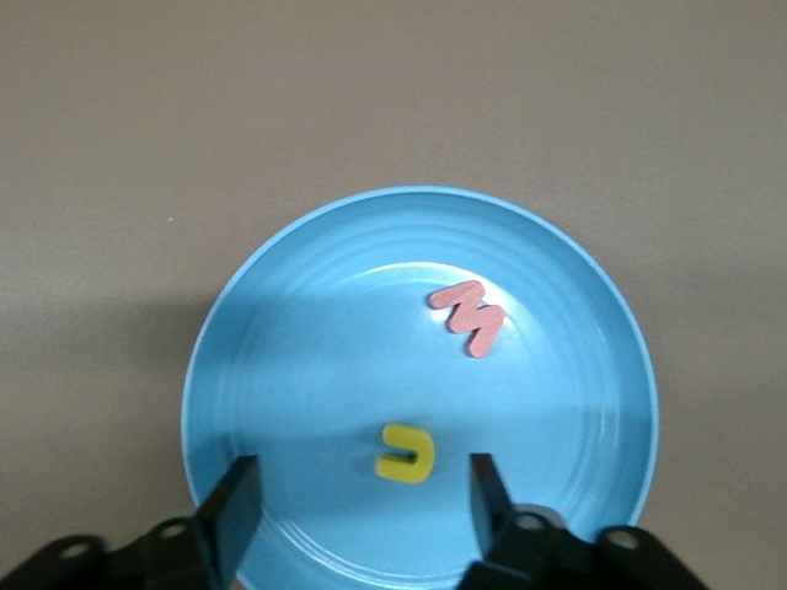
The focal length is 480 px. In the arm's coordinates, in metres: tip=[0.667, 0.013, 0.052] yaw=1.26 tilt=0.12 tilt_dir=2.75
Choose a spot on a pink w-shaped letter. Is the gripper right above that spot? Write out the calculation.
Pink w-shaped letter: pixel (469, 318)
Spot straight below the gripper: (370, 429)
Error right in the image ≈ 0.044 m
Error up in the image ≈ 0.049 m
Image right, in the arm's axes = (cos(yaw), sin(yaw)) = (cos(1.26), sin(1.26)) = (0.306, 0.952)
Image up, in the arm's axes = (-sin(yaw), cos(yaw)) = (-0.952, 0.306)
Move = error right × image right + error up × image up = 0.044 × (0.306, 0.952) + 0.049 × (-0.952, 0.306) = (-0.033, 0.057) m
Goal = tip + move = (0.667, 0.013) + (-0.033, 0.057) = (0.634, 0.070) m
Distance to move = √((-0.033)² + 0.057²) = 0.066 m
Lined up (within 0.02 m)? 0.066 ≥ 0.02, so no
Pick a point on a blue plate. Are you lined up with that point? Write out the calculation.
Blue plate: pixel (324, 347)
Spot straight below the gripper: (370, 429)
Error right in the image ≈ -0.020 m
Error up in the image ≈ 0.038 m
Image right, in the arm's axes = (cos(yaw), sin(yaw)) = (cos(1.26), sin(1.26)) = (0.306, 0.952)
Image up, in the arm's axes = (-sin(yaw), cos(yaw)) = (-0.952, 0.306)
Move = error right × image right + error up × image up = -0.020 × (0.306, 0.952) + 0.038 × (-0.952, 0.306) = (-0.042, -0.007) m
Goal = tip + move = (0.667, 0.013) + (-0.042, -0.007) = (0.625, 0.006) m
Distance to move = √((-0.042)² + (-0.007)²) = 0.043 m
Lined up (within 0.02 m)? 0.043 ≥ 0.02, so no
